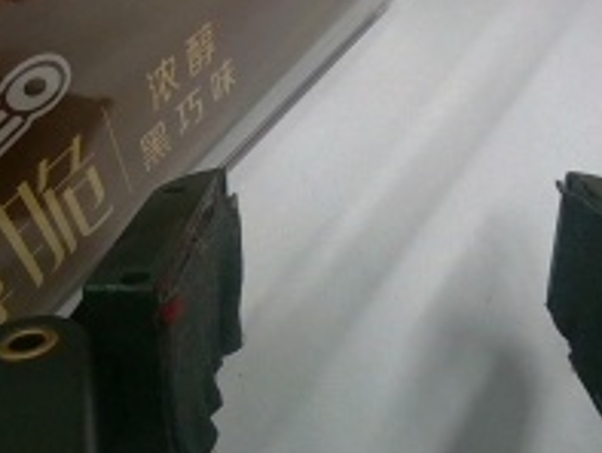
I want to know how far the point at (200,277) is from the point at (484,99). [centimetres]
My estimate is 9.2 centimetres.
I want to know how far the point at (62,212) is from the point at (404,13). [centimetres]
My estimate is 9.8 centimetres.
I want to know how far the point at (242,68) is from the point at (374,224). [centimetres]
My estimate is 3.8 centimetres.
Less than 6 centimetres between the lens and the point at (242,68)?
No
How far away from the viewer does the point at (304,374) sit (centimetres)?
Close to 11.2 centimetres.
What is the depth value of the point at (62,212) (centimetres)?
Roughly 9.8 centimetres from the viewpoint.
